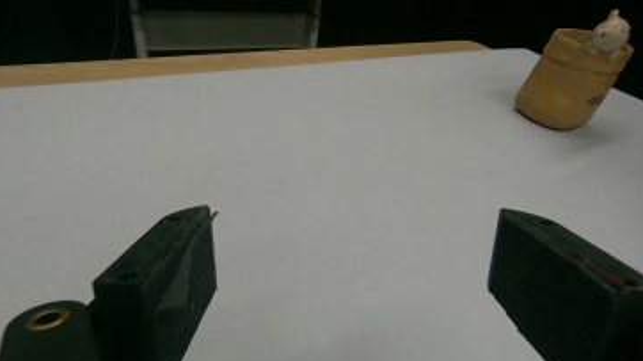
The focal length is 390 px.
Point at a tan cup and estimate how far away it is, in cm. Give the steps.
Position in the image: (567, 79)
Edges: (544, 46), (610, 88)
Size in pixels = √((610 − 544)² + (88 − 46)²) = 78 px
Real size ≈ 7.4 cm
Depth = focal length × real size ÷ size in pixels = 390 × 7.4 ÷ 78 = 37.0 cm
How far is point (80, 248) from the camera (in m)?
0.199
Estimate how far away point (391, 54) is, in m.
0.568
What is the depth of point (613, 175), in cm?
33.8
